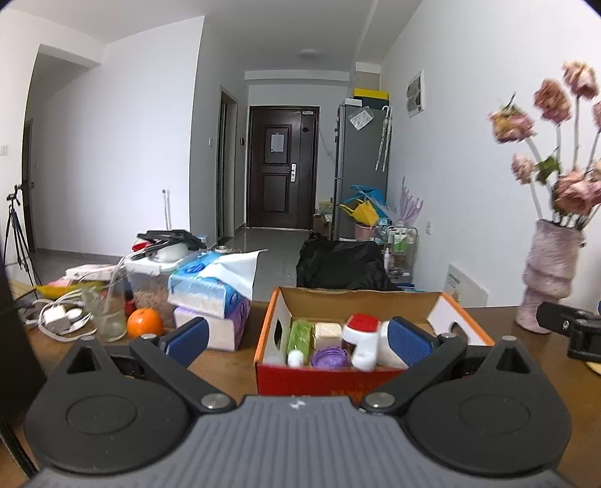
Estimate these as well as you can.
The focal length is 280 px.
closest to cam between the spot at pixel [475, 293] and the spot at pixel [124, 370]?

The spot at pixel [124, 370].

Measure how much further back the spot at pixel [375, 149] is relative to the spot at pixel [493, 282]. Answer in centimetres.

179.7 centimetres.

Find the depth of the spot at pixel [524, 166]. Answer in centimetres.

42.6 centimetres.

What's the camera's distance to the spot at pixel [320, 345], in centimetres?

42.8 centimetres.

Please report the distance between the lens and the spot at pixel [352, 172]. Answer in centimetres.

289.6 centimetres.

